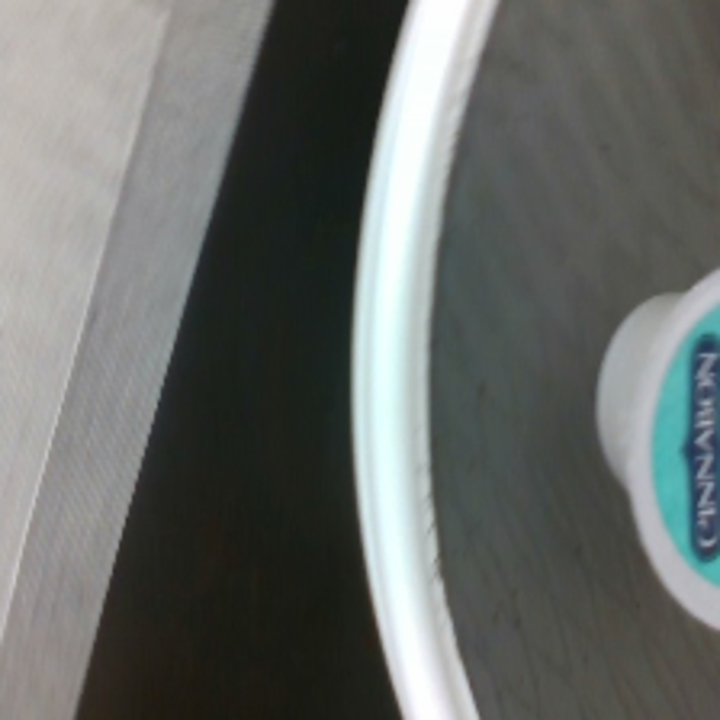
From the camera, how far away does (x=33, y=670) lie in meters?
0.39

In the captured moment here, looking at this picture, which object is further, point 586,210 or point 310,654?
point 310,654

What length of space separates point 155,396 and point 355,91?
13.5 centimetres

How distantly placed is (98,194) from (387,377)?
226 mm

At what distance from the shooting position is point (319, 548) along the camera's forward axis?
0.38 m

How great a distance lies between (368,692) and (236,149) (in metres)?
0.19

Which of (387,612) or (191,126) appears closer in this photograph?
(387,612)

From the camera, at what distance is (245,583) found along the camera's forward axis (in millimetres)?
384

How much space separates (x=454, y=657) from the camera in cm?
20.6

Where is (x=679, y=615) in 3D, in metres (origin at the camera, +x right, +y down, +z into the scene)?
(0.082, 0.045, 0.212)

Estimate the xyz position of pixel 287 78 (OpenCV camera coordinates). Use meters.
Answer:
(-0.039, -0.088, 0.369)

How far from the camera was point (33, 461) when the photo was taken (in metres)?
0.38

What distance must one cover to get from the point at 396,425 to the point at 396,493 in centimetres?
1.2

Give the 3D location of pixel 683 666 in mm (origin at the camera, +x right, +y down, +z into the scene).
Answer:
(83, 54, 213)

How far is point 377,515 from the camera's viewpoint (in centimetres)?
20.2

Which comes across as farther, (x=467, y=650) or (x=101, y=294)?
(x=101, y=294)

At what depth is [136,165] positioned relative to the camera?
372 mm

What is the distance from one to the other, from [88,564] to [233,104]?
0.534 feet

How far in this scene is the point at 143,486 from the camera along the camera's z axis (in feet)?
1.25

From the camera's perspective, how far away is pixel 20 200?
37.4 centimetres

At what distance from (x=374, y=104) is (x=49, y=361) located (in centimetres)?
17.4
